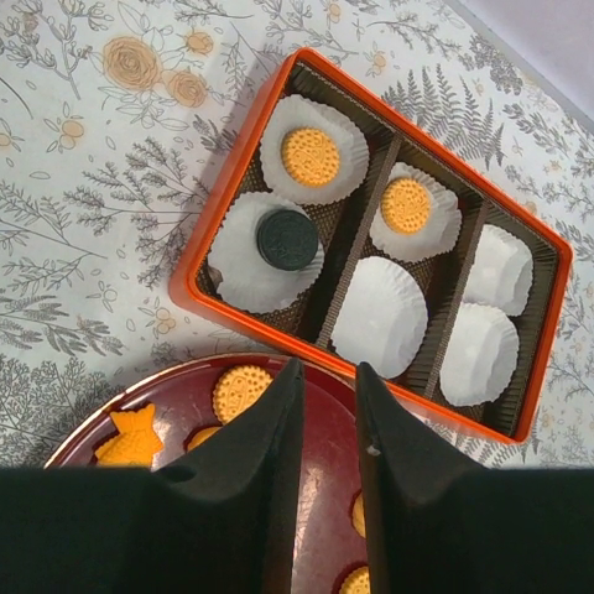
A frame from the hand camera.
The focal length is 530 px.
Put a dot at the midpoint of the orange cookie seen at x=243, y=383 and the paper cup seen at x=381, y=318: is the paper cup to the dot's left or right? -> right
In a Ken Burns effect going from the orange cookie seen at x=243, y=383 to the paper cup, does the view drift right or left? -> right
